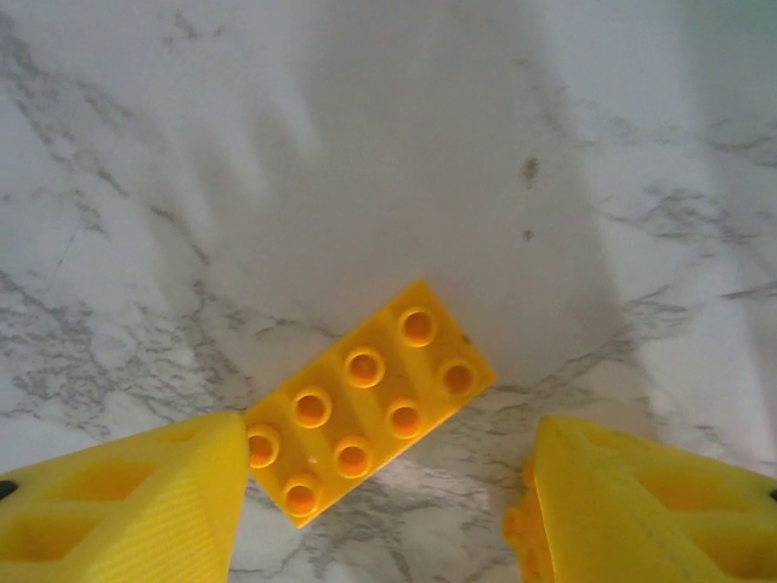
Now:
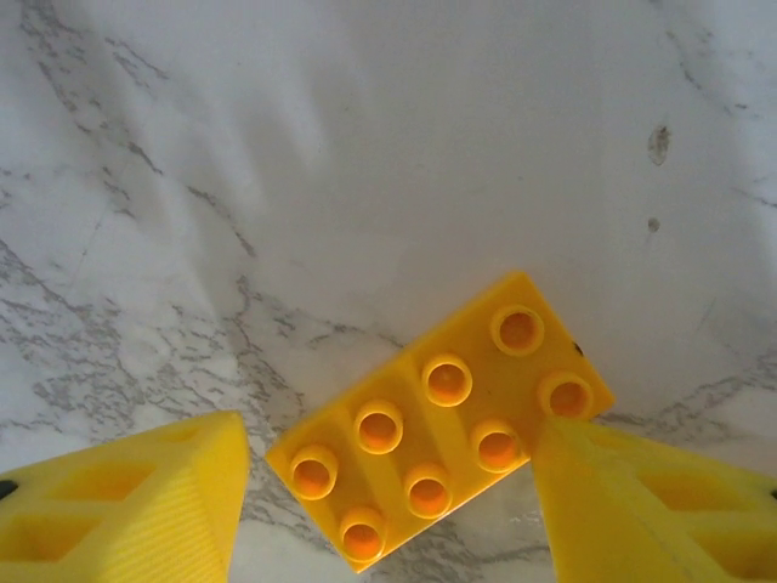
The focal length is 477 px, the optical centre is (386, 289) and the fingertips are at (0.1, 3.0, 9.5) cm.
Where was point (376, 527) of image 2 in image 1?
[312, 488]
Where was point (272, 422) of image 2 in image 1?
[225, 401]
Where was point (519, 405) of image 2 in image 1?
[421, 384]
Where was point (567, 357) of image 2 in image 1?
[457, 346]
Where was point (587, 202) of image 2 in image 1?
[475, 219]
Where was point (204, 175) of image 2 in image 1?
[164, 197]
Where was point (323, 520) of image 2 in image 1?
[269, 483]
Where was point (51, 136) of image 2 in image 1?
[29, 164]
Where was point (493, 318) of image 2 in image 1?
[399, 317]
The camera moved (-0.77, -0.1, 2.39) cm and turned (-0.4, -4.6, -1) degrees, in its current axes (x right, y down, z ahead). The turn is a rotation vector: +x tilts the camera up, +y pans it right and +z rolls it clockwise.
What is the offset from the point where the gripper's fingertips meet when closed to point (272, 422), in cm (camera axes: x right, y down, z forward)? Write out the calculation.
In image 1: (225, 401)
Lens distortion: small
Without the rotation = (225, 401) rotated by (0.4, 4.6, 1) degrees = (265, 392)
Disparity in y = 392 - 422 = -30 px
Pixels from centre = 392 - 289 = 103 px
Depth = (focal length * move down - pixels from centre * move ahead) / disparity = (477 * (-0.1) - 103 * 2.39) / (-30) = (-47.7 - 246.17) / (-30) = -293.87 / (-30) = 9.8 cm
Right of the camera = (x - centre x) * depth / focal length = (272 - 386) * 9.8 / 477 = -2.3 cm
Down from the camera = (y - centre y) * depth / focal length = (422 - 289) * 9.8 / 477 = 2.7 cm
Offset = (right, down, depth) - fingertips = (-2.3, 2.7, 9.8) - (0.1, 3.0, 9.5) = (-2.4, -0.3, 0.3) cm
Would the fingertips close on that exact spot? maybe
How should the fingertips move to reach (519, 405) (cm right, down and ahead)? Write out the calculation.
In image 1: (421, 384)
Lens distortion: small
Without the rotation = (421, 384) rotated by (0.4, 4.6, 1) degrees = (458, 382)
Disparity in x = 458 - 519 = -61 px
Pixels from centre = 458 - 386 = 72 px
Depth = (focal length * move right - pixels from centre * move ahead) / disparity = (477 * (-0.77) - 72 * 2.39) / (-61) = (-367.29 - 172.08) / (-61) = -539.37 / (-61) = 8.8 cm
Right of the camera = (x - centre x) * depth / focal length = (519 - 386) * 8.8 / 477 = 2.5 cm
Down from the camera = (y - centre y) * depth / focal length = (405 - 289) * 8.8 / 477 = 2.1 cm
Offset = (right, down, depth) - fingertips = (2.5, 2.1, 8.8) - (0.1, 3.0, 9.5) = (2.4, -0.9, -0.7) cm
Would the fingertips close on that exact spot? maybe
